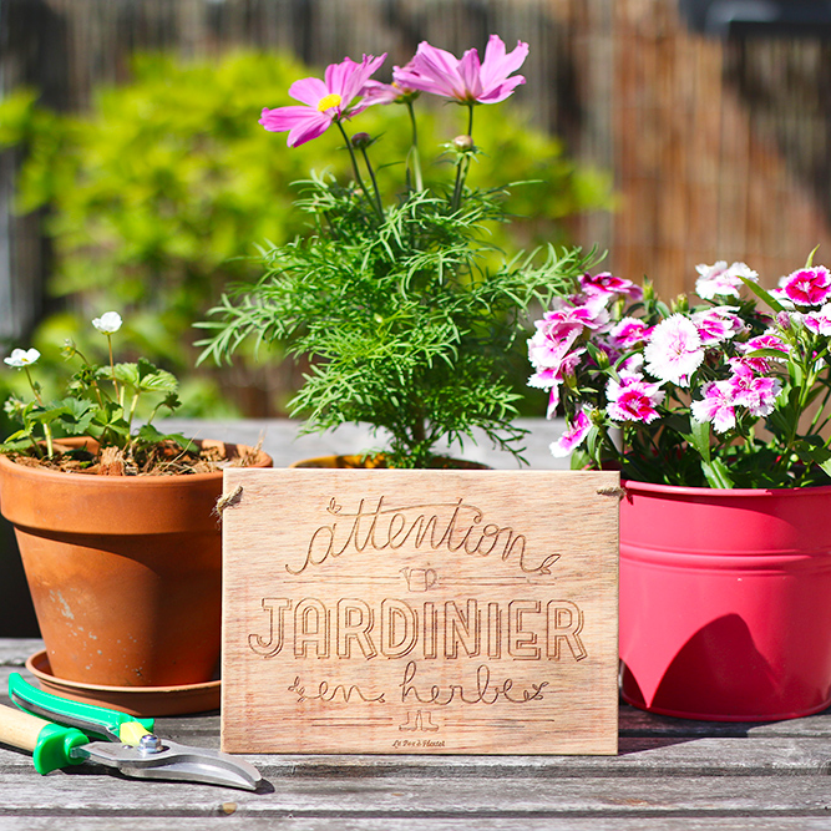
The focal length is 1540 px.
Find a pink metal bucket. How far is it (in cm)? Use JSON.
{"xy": [734, 598], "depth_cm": 84.3}
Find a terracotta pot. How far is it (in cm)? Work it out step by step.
Pixel: (121, 571)
Edges: (1, 456), (198, 683)
Size in pixels = sqrt((198 - 1)^2 + (683 - 456)^2) = 301 px
Physical size ≈ 16.5 cm
Distance = focal length * physical size / size in pixels = 1540 * 16.5 / 301 = 84.4 cm
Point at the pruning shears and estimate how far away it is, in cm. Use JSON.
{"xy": [75, 743], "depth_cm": 79.0}
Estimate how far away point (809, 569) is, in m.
0.847
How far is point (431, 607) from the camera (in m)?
0.804
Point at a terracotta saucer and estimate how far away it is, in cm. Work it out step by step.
Pixel: (128, 694)
Edges: (26, 667), (218, 707)
Size in pixels = sqrt((218 - 26)^2 + (707 - 667)^2) = 196 px
Physical size ≈ 10.9 cm
Distance = focal length * physical size / size in pixels = 1540 * 10.9 / 196 = 85.6 cm
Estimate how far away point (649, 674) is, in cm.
87.0
